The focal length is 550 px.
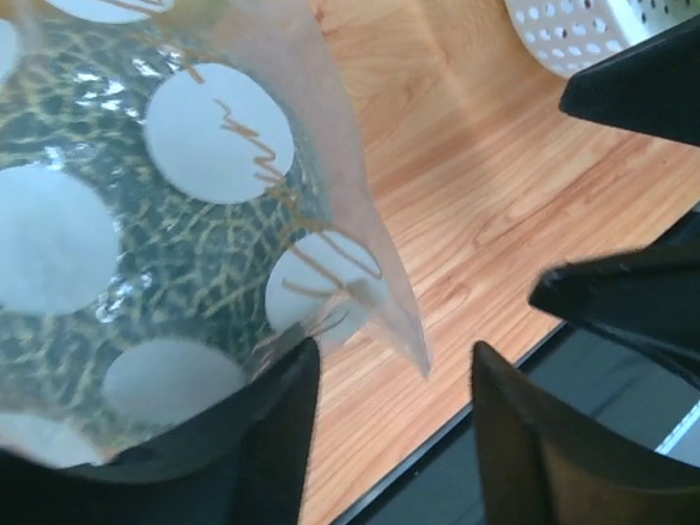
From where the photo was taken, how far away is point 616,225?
327 millimetres

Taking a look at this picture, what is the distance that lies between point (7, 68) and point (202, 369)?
67mm

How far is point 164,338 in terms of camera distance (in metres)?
0.117

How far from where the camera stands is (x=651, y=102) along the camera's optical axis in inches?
6.23

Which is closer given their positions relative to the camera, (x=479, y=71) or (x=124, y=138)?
(x=124, y=138)

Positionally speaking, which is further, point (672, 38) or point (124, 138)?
point (672, 38)

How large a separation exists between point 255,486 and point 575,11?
8.99 inches

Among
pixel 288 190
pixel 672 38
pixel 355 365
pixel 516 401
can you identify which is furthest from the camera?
pixel 355 365

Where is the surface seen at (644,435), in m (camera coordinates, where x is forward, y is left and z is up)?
(0.346, -0.196, -0.116)

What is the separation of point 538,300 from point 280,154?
64 mm

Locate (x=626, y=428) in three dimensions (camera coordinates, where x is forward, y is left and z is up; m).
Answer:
(0.338, -0.179, -0.108)

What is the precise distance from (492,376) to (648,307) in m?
0.035

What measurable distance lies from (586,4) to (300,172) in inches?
6.64

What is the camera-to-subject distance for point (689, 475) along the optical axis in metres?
0.061

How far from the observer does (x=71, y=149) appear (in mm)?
107

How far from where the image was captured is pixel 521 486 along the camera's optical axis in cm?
8.6

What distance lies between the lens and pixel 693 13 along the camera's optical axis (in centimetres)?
32.4

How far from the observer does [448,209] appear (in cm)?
28.0

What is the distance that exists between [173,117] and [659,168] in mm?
327

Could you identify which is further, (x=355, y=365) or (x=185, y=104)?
(x=355, y=365)

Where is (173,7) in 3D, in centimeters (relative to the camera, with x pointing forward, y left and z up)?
(11.8, 3.6, 5.2)

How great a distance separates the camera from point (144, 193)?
0.361 feet

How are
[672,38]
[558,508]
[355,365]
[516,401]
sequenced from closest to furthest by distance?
1. [558,508]
2. [516,401]
3. [672,38]
4. [355,365]
